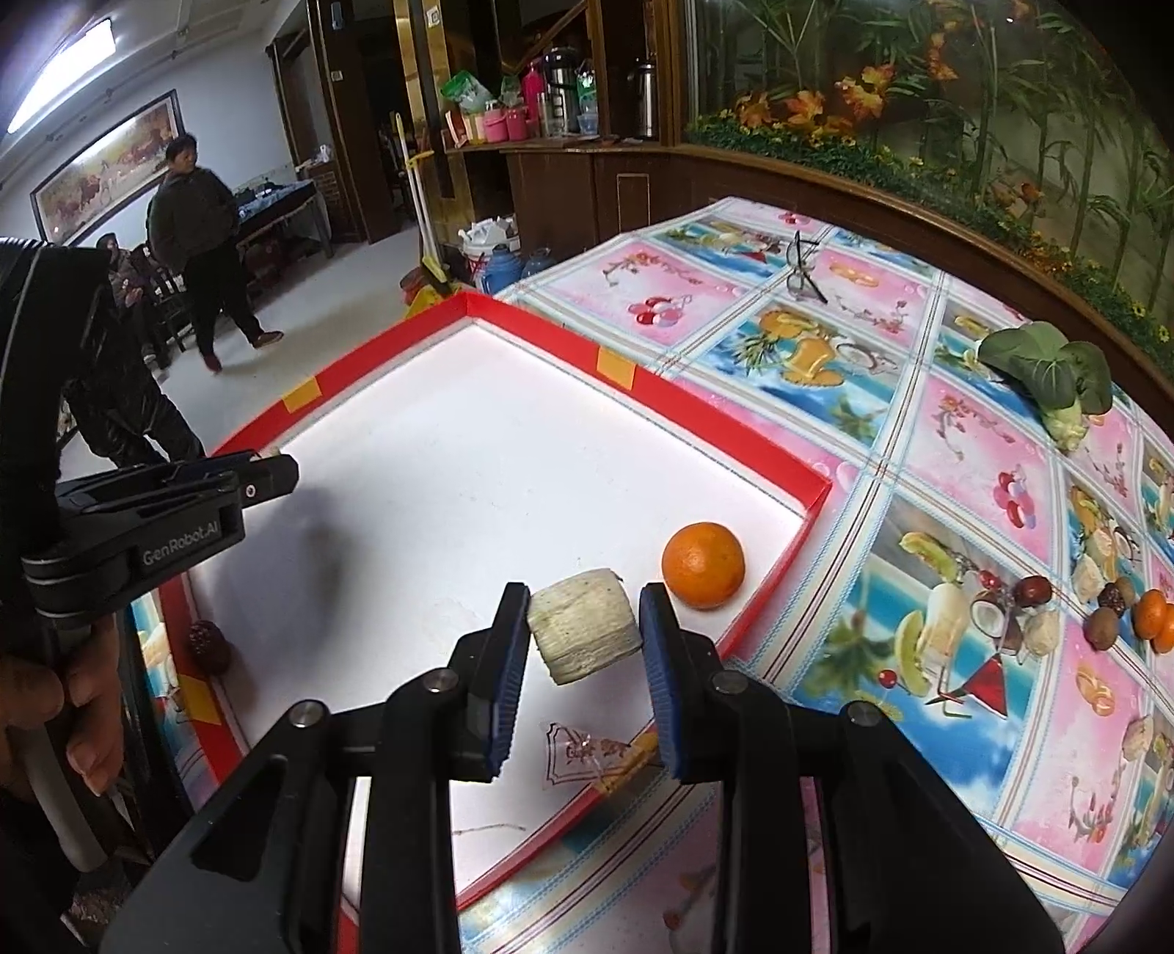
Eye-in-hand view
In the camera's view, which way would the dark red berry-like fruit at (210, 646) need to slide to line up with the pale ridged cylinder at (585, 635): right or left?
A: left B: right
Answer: B
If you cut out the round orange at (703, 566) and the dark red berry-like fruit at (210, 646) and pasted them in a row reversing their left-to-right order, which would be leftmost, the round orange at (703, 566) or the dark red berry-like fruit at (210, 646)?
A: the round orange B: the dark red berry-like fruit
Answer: A
